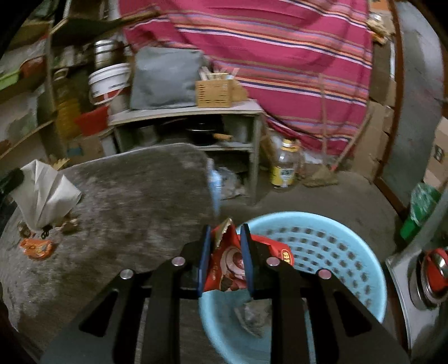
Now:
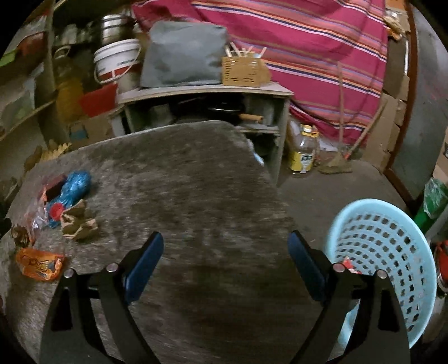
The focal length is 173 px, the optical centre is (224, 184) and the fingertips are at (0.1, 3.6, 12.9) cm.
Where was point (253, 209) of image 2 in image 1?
[173, 216]
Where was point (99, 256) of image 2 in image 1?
[75, 242]
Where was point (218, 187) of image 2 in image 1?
[155, 200]
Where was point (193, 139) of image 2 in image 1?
[155, 161]
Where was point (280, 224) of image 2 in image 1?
[187, 229]
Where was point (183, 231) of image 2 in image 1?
[125, 229]
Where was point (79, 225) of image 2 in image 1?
[65, 221]
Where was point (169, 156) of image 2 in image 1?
[133, 176]
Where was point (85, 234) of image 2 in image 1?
[69, 228]
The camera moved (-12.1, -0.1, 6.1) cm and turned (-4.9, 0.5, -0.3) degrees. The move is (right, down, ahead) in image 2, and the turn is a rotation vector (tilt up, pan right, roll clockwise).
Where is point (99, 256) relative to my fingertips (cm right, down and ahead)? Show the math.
In image 1: (75, 242)
Lens distortion: too large to triangulate
Depth ≈ 15.4 cm
Right of the camera ≈ -15.2 cm
Down from the camera ≈ 8.7 cm
From the fingertips = (right, down, depth) - fingertips = (-15.2, 8.7, 15.4) - (0.1, 3.6, 12.9) = (-15.3, 5.1, 2.5) cm
Is that point where the fingertips would close? no
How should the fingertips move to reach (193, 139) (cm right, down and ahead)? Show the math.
In image 1: (155, 161)
Lens distortion: too large to triangulate
Depth ≈ 35.3 cm
Right of the camera ≈ -6.6 cm
Down from the camera ≈ -9.5 cm
From the fingertips = (right, down, depth) - fingertips = (-6.6, -9.5, 35.3) - (0.1, 3.6, 12.9) = (-6.7, -13.1, 22.4) cm
Is that point where the fingertips would close? no
